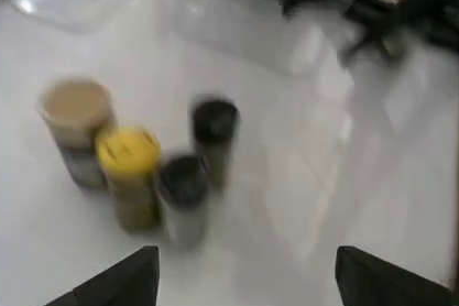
Q1. On which side of the yellow lid at (129, 146), right or left as the camera sees it, should a brace go so it doesn't tip when the gripper pushes it sideways?
A1. left

Q2. Is there more horizontal room between the yellow lid at (129, 146) and the left edge of the photo than between it and the right edge?
A2. no

